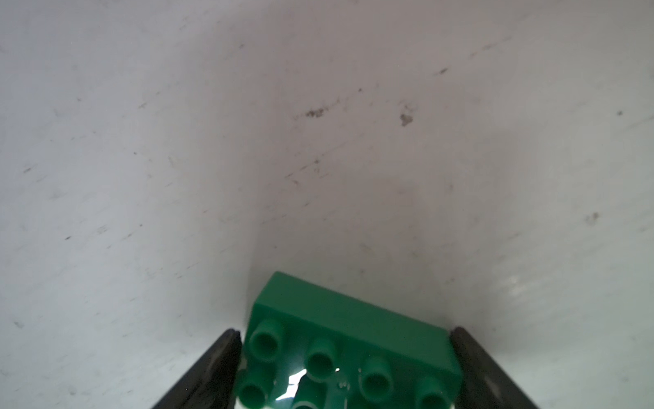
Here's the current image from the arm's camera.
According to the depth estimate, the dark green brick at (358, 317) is 0.09 m from the camera.
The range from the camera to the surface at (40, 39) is 0.10 m.
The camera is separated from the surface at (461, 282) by 0.09 m.
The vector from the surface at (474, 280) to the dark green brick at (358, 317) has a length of 0.04 m.
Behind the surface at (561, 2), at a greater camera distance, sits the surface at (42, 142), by 0.03 m.
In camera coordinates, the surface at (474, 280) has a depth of 0.09 m.
